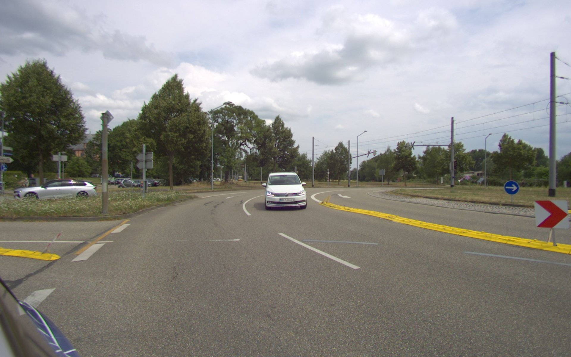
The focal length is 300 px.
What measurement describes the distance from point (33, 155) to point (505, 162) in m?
72.9

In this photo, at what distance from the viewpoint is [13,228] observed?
951 centimetres

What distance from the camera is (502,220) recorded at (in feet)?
32.3

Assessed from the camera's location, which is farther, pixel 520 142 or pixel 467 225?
pixel 520 142

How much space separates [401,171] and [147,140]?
162 feet

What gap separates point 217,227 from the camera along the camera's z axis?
939 cm

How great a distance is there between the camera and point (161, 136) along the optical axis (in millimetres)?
30461

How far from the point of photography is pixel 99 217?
11.2 meters

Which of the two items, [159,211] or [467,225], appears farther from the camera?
[159,211]

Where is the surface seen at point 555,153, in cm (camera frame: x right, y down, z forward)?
(1669, -142, 1805)

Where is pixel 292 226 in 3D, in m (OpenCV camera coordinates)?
(0.37, 1.49, 9.36)

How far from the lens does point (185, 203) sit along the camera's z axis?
19836mm

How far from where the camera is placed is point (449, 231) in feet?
24.6

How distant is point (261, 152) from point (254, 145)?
125 inches

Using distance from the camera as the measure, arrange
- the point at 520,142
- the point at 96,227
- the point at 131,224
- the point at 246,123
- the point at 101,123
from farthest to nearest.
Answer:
the point at 520,142, the point at 246,123, the point at 101,123, the point at 131,224, the point at 96,227

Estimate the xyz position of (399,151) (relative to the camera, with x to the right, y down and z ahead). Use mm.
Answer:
(24300, -5251, 60813)

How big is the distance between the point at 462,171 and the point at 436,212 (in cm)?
5599

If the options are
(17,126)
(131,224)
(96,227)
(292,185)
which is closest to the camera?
(96,227)

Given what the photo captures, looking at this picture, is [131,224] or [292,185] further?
[292,185]

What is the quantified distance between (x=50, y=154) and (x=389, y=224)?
107 ft

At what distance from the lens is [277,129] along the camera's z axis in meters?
47.1

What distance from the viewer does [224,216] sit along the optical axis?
1231cm

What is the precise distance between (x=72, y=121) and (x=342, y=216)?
27988 mm
